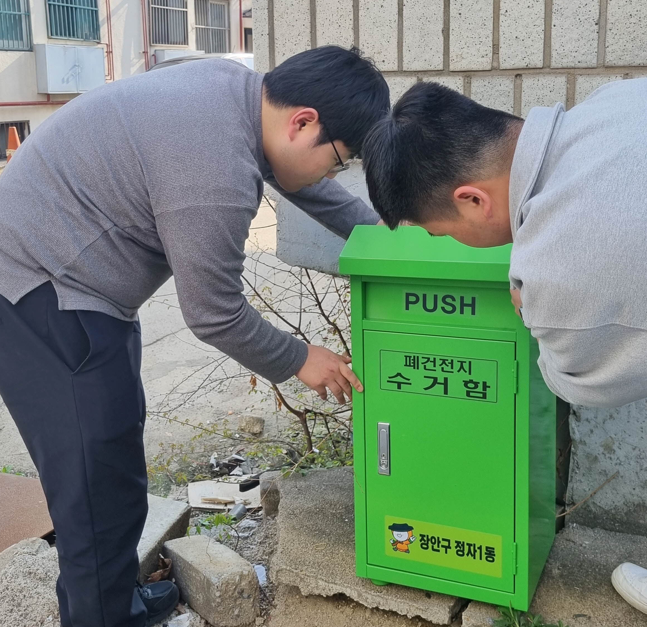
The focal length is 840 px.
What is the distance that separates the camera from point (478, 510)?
7.00 feet

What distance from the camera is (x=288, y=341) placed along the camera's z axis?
208cm

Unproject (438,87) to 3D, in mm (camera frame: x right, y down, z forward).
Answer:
(222, -436, 1621)

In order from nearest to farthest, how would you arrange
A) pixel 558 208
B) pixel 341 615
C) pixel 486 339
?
pixel 558 208, pixel 486 339, pixel 341 615

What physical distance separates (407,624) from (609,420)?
2.91 feet

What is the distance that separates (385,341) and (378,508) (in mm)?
480

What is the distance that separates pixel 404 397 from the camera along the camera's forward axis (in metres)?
2.14

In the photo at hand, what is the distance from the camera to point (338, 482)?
2.91 meters

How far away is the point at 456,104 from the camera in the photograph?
1.58m

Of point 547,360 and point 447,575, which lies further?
point 447,575

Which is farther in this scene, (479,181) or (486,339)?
(486,339)

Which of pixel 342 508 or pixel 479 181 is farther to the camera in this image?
pixel 342 508

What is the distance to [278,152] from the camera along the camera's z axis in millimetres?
1980

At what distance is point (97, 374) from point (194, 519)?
4.42 feet

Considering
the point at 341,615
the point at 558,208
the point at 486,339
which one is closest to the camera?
the point at 558,208

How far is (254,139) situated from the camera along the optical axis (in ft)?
6.36

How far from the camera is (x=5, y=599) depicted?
2.62 meters

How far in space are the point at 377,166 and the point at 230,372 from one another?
3674mm

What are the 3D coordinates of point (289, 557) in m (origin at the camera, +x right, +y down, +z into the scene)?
(-0.10, 0.73, 2.50)

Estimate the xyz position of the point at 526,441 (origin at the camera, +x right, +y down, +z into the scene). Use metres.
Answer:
(0.50, 0.31, 2.04)

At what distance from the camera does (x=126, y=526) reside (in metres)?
2.10

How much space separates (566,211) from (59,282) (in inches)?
46.1

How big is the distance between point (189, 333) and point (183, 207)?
3771 mm
